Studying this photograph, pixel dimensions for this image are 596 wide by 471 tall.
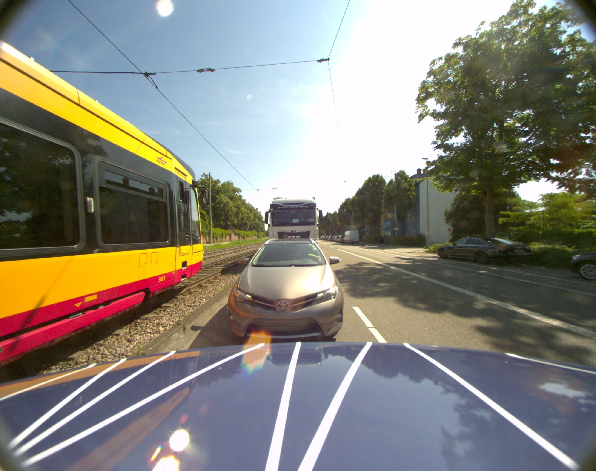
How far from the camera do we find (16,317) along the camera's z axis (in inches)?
79.0

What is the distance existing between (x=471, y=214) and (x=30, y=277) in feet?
82.2

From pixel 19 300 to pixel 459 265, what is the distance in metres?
14.8

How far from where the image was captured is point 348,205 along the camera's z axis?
61.8 metres

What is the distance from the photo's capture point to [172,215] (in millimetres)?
5038

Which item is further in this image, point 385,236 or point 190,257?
point 385,236

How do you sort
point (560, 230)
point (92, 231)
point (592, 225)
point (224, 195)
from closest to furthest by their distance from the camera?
point (92, 231) < point (560, 230) < point (592, 225) < point (224, 195)

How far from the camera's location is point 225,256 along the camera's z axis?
1735 centimetres

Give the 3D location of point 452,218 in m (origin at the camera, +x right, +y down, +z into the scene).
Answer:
(15.49, -1.92, 21.18)

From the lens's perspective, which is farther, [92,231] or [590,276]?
[590,276]

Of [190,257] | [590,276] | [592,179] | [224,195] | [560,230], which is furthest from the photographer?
[224,195]

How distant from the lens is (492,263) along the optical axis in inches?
476

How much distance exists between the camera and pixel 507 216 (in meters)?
18.2

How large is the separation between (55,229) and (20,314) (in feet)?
3.22

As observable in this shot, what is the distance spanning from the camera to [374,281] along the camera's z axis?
707 centimetres

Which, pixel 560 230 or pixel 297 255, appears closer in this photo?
pixel 297 255

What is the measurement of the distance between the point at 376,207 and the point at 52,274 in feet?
141

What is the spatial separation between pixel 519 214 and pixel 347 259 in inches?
568

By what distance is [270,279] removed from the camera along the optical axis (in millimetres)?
3444

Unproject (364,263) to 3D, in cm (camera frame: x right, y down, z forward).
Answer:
(362, 142, 1166)

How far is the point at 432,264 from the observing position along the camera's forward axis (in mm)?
11687

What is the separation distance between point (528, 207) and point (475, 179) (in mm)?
5440

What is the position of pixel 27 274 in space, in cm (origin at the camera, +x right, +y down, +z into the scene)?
(-269, 37, 207)
